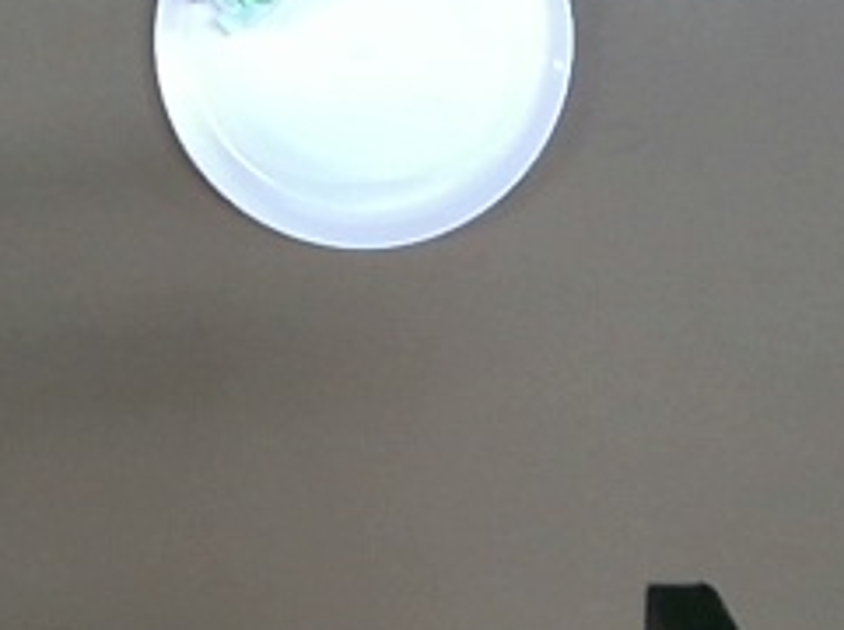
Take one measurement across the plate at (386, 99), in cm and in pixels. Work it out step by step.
True span ≈ 18.5 cm
Edge pixels: (155, 40), (572, 40)
Span in pixels = 572 − 155 = 417 px
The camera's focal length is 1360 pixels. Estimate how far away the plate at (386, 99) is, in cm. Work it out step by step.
Distance from the camera = focal length × true span / span in pixels = 1360 × 18.5 / 417 = 60.3 cm
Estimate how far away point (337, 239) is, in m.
0.611
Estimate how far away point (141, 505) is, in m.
0.641
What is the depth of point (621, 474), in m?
0.634
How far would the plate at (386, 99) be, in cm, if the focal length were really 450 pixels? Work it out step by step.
Distance from the camera = focal length × true span / span in pixels = 450 × 18.5 / 417 = 20.0 cm
